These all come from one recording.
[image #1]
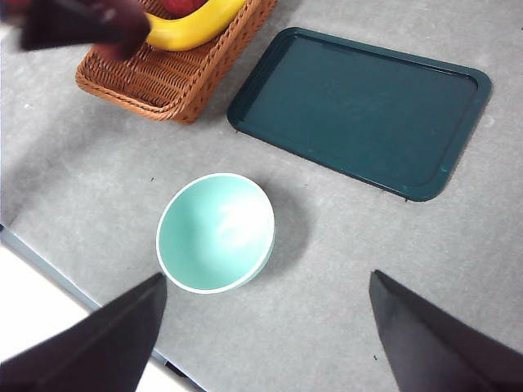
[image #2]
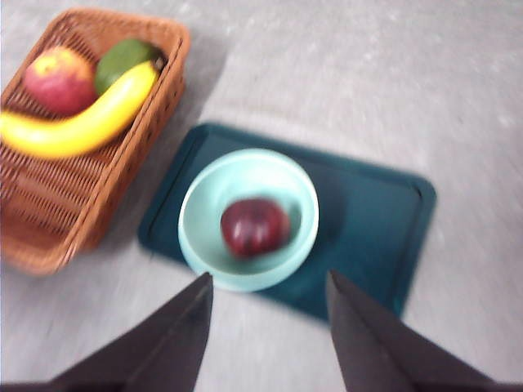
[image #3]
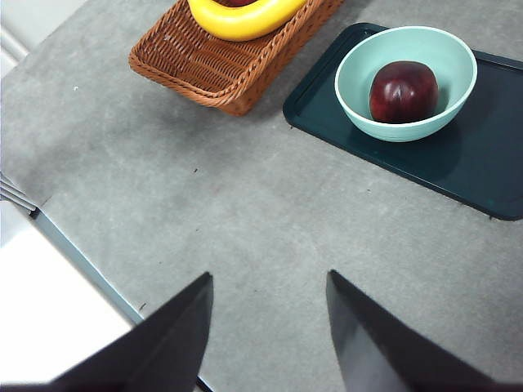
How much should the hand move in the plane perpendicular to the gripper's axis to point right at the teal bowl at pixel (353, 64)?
right by 8.5 centimetres, up by 6.0 centimetres
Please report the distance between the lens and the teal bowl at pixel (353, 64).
37.1 centimetres
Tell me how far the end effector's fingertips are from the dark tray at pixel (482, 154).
29.4 centimetres
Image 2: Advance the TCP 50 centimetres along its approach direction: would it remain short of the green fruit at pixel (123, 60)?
no
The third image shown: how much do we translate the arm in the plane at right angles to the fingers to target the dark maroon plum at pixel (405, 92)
right by 12.1 centimetres, up by 3.9 centimetres
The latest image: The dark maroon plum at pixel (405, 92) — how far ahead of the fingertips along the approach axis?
23.4 centimetres
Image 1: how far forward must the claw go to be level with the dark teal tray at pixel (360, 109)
32.0 centimetres
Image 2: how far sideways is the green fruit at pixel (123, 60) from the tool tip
left by 15.5 centimetres
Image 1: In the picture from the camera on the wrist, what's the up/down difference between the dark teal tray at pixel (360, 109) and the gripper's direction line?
up by 1.1 centimetres
